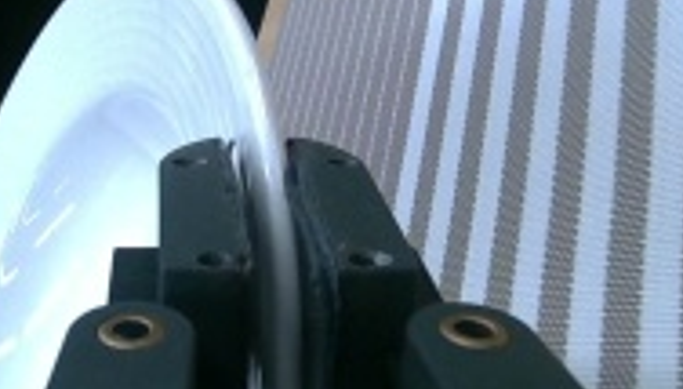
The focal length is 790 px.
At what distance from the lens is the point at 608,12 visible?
0.948 feet

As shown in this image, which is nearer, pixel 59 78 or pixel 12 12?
pixel 59 78

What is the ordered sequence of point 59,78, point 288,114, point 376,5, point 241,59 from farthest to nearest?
1. point 288,114
2. point 376,5
3. point 59,78
4. point 241,59

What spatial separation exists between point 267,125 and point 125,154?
10.3 cm

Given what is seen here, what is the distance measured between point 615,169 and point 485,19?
0.11 metres

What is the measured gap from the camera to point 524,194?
0.29 meters

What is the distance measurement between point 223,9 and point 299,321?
0.181 ft

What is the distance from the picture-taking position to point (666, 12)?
0.882 feet

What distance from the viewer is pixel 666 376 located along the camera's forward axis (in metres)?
0.22

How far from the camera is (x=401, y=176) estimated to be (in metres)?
0.34

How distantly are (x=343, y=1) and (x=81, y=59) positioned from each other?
277 mm

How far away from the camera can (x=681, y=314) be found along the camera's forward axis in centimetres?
22.7

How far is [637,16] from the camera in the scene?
0.28 metres

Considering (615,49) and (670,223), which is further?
(615,49)

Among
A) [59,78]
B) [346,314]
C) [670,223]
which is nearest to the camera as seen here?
[346,314]

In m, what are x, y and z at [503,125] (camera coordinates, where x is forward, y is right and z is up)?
(0.308, 0.058, 0.026)

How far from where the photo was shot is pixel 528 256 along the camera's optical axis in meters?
0.27

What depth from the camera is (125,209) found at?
7.65 inches

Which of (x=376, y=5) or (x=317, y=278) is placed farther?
(x=376, y=5)

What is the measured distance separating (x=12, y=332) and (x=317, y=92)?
0.25 meters

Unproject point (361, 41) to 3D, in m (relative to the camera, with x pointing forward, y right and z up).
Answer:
(0.419, 0.009, 0.080)

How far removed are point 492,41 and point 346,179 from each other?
25.1 cm

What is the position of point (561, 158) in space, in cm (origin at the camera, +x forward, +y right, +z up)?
(28.0, 7.1, 1.2)
